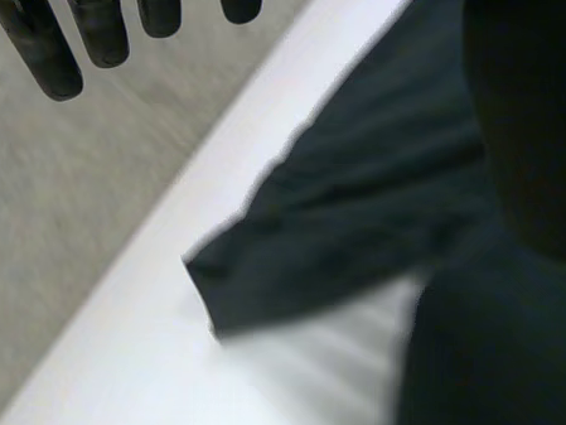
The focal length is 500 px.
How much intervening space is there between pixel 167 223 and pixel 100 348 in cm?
19.1

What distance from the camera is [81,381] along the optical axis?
0.598m

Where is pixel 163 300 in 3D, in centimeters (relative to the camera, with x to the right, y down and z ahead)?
(-14.6, 10.7, 59.4)

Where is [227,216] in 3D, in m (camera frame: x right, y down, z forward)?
(-0.070, 0.005, 0.619)

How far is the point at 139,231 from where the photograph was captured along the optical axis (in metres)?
0.741

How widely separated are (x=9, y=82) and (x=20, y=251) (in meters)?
0.228

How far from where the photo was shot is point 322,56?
712mm

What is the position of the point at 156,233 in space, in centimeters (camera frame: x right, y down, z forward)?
(-18.1, 3.1, 70.1)

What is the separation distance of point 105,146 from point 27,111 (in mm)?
113

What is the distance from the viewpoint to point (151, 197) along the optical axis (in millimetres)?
749

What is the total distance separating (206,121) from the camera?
782 millimetres

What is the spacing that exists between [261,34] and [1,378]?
654mm

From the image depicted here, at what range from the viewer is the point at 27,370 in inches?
26.83

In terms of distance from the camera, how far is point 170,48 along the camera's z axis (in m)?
0.737

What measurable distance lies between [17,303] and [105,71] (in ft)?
1.145

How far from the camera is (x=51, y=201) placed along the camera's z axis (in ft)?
2.206

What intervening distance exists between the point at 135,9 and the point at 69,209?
0.304 meters

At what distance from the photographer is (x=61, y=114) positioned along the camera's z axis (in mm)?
666
